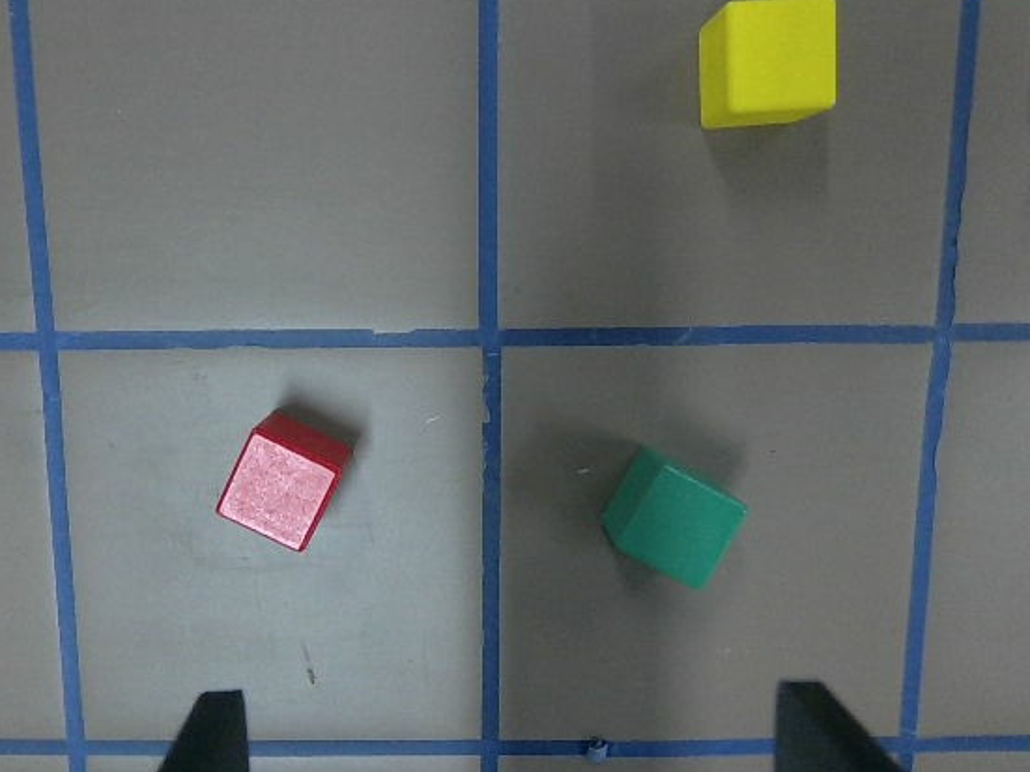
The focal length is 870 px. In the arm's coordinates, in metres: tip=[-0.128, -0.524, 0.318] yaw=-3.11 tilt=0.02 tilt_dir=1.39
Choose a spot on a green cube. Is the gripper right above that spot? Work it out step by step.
Green cube: pixel (670, 520)
Spot straight below the gripper: (466, 421)
Error right in the image ~ 0.099 m
Error up in the image ~ -0.043 m
Image right, in the arm's axes = (cos(yaw), sin(yaw)) = (cos(-3.11), sin(-3.11)) = (-1.000, -0.032)
Image up, in the arm's axes = (-sin(yaw), cos(yaw)) = (0.032, -1.000)
Move = error right * image right + error up * image up = 0.099 * (-1.000, -0.032) + (-0.043) * (0.032, -1.000) = (-0.100, 0.040) m
New position = tip + move = (-0.128, -0.524) + (-0.100, 0.040) = (-0.228, -0.484) m
Distance to move = sqrt((-0.100)**2 + 0.040**2) = 0.108 m
Lined up (within 0.02 m)? 0.108 >= 0.02, so no
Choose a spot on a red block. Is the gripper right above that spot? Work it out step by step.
Red block: pixel (288, 470)
Spot straight below the gripper: (466, 421)
Error right in the image ~ -0.088 m
Error up in the image ~ -0.013 m
Image right, in the arm's axes = (cos(yaw), sin(yaw)) = (cos(-3.11), sin(-3.11)) = (-1.000, -0.032)
Image up, in the arm's axes = (-sin(yaw), cos(yaw)) = (0.032, -1.000)
Move = error right * image right + error up * image up = -0.088 * (-1.000, -0.032) + (-0.013) * (0.032, -1.000) = (0.088, 0.016) m
New position = tip + move = (-0.128, -0.524) + (0.088, 0.016) = (-0.040, -0.508) m
Distance to move = sqrt(0.088**2 + 0.016**2) = 0.089 m
Lined up (within 0.02 m)? 0.089 >= 0.02, so no
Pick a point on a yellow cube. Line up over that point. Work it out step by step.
Yellow cube: pixel (765, 49)
Spot straight below the gripper: (466, 421)
Error right in the image ~ 0.138 m
Error up in the image ~ 0.178 m
Image right, in the arm's axes = (cos(yaw), sin(yaw)) = (cos(-3.11), sin(-3.11)) = (-1.000, -0.032)
Image up, in the arm's axes = (-sin(yaw), cos(yaw)) = (0.032, -1.000)
Move = error right * image right + error up * image up = 0.138 * (-1.000, -0.032) + 0.178 * (0.032, -1.000) = (-0.132, -0.182) m
New position = tip + move = (-0.128, -0.524) + (-0.132, -0.182) = (-0.260, -0.706) m
Distance to move = sqrt((-0.132)**2 + (-0.182)**2) = 0.225 m
Lined up before the move (within 0.02 m)? 0.225 >= 0.02, so no
